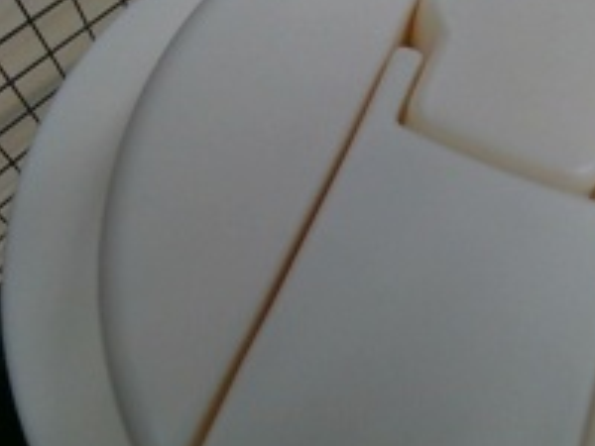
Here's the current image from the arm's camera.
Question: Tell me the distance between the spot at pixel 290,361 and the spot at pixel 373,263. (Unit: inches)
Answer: 0.4

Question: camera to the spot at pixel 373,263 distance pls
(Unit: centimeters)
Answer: 5.5

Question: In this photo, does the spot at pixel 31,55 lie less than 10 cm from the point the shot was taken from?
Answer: Nope.

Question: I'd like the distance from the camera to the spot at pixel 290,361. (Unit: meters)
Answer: 0.053

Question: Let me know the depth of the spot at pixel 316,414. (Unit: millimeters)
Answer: 51

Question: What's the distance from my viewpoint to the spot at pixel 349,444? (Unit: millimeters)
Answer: 50

